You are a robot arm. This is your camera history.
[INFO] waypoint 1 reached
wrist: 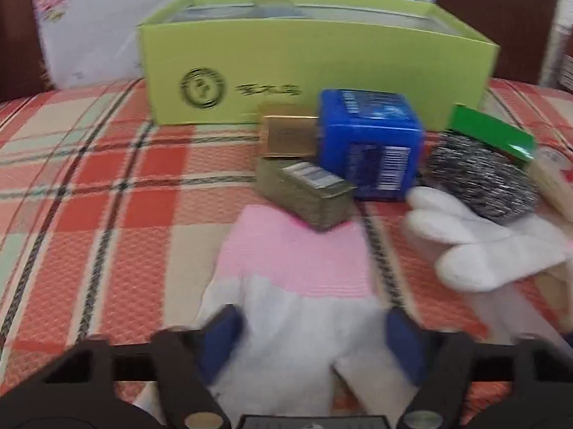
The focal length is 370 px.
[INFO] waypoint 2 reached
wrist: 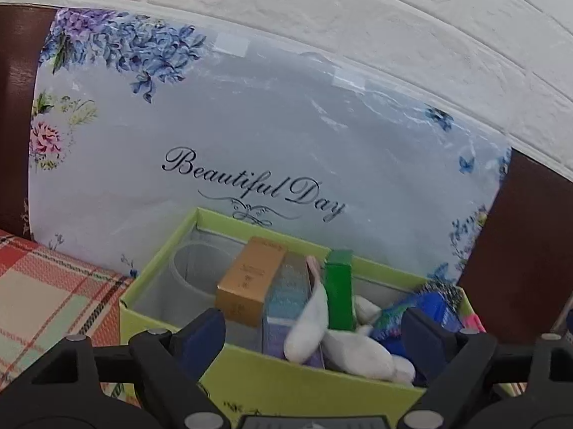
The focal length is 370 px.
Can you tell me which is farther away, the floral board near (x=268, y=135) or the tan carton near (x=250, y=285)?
The floral board

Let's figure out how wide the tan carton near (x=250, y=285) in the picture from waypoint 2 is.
3.1 cm

